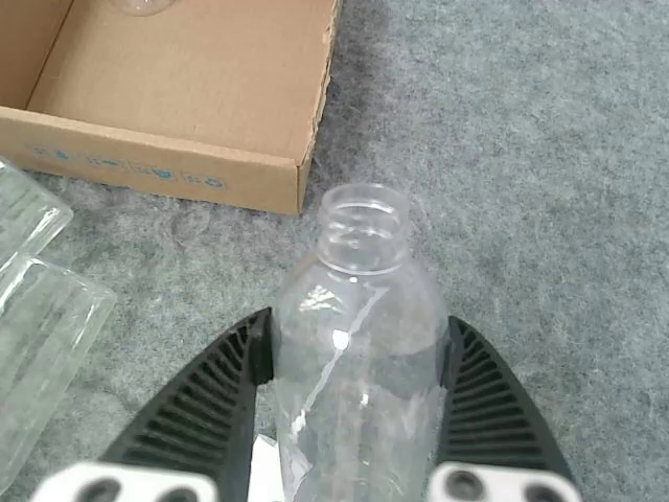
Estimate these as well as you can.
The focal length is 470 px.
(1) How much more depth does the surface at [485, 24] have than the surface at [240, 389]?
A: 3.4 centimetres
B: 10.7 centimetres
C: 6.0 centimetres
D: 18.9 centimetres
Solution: D
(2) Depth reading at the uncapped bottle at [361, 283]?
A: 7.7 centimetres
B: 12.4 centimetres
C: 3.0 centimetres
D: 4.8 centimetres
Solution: B
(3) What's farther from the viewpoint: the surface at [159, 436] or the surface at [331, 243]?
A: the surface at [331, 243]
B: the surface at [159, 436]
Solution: A
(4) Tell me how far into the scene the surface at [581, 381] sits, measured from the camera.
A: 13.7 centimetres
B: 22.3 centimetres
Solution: B
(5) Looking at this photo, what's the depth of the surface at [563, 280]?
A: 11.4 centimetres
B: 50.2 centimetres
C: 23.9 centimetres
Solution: C
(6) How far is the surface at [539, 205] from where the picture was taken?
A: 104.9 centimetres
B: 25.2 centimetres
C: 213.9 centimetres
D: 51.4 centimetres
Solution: B
